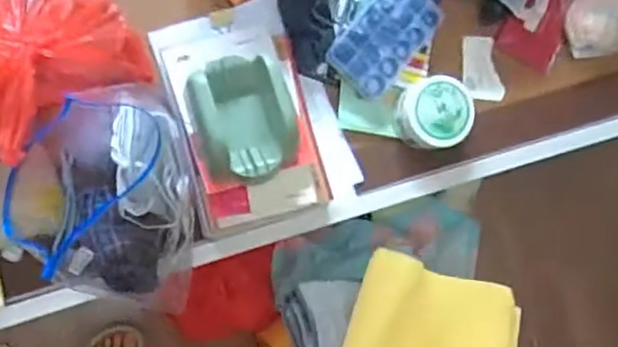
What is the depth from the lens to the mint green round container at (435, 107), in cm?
88.2
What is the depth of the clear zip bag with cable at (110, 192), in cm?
74.9
